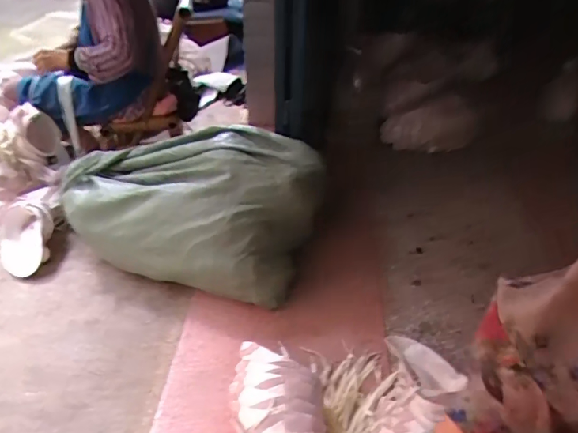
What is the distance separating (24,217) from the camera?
1455 millimetres

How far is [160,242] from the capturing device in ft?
3.800

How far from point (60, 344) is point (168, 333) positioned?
26.8 cm

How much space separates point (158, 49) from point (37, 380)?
3.787ft

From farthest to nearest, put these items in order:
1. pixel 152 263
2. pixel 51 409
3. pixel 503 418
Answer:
1. pixel 152 263
2. pixel 51 409
3. pixel 503 418

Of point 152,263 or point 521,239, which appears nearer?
point 152,263

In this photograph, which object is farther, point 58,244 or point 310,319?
point 58,244

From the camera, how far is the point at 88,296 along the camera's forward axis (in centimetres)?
128.9

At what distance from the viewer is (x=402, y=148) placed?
1921 mm

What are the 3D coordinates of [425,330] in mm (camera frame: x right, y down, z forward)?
(346, 290, 1156)

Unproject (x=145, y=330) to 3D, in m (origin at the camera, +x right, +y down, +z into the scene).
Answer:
(-0.370, 0.294, 1.171)

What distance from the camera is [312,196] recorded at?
4.197 feet

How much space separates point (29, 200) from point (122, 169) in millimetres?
418

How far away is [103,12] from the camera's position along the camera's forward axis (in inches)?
55.22

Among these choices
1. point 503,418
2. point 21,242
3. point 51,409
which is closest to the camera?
point 503,418

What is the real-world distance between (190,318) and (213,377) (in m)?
0.190

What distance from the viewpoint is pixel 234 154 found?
3.886 ft

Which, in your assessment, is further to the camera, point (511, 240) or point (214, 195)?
point (511, 240)

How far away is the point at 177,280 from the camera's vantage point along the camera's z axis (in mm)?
1210

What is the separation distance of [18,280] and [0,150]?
44.8 cm

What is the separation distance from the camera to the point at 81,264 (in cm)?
139.9

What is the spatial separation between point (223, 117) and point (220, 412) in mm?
1834

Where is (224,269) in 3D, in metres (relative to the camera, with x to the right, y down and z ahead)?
(-0.160, 0.131, 1.135)
